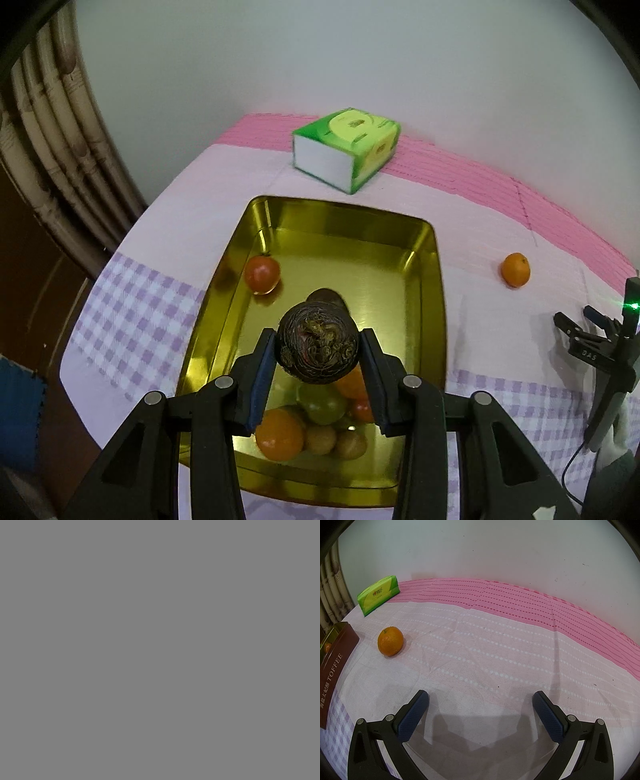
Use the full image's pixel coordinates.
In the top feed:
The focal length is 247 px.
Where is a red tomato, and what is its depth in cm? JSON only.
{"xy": [262, 274], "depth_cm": 20.2}
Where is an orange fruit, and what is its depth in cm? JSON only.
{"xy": [280, 436], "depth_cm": 13.3}
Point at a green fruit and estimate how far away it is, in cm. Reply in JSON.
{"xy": [322, 404], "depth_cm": 14.6}
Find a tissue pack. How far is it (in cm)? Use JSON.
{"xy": [348, 146], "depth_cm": 25.0}
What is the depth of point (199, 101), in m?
0.432
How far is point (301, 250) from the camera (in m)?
0.246
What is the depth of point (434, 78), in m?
0.281
